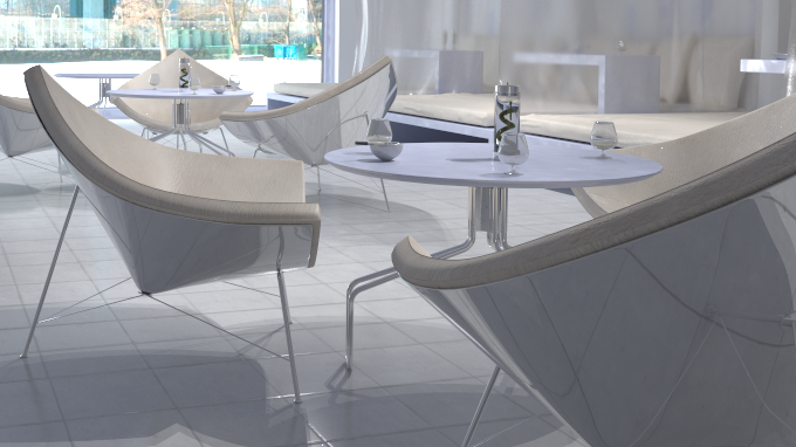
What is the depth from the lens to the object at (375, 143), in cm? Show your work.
Edges: (354, 143), (389, 143)
Real span across the view ≈ 8.5 cm
Span in pixels = 389 − 354 = 35 px
Focal length ≈ 1040 px
Depth = focal length × real span ÷ span in pixels = 1040 × 8.5 ÷ 35 = 252.6 cm
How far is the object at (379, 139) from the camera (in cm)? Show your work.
Edges: (378, 118), (378, 155)
Real span across the view ≈ 9.7 cm
Span in pixels = 155 − 118 = 37 px
Depth = focal length × real span ÷ span in pixels = 1040 × 9.7 ÷ 37 = 272.6 cm
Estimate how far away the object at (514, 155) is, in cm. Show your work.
Edges: (513, 131), (513, 174)
Real span across the view ≈ 9.5 cm
Span in pixels = 174 − 131 = 43 px
Depth = focal length × real span ÷ span in pixels = 1040 × 9.5 ÷ 43 = 229.8 cm
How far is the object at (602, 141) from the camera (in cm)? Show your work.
Edges: (603, 120), (603, 157)
Real span across the view ≈ 9.3 cm
Span in pixels = 157 − 120 = 37 px
Depth = focal length × real span ÷ span in pixels = 1040 × 9.3 ÷ 37 = 261.4 cm
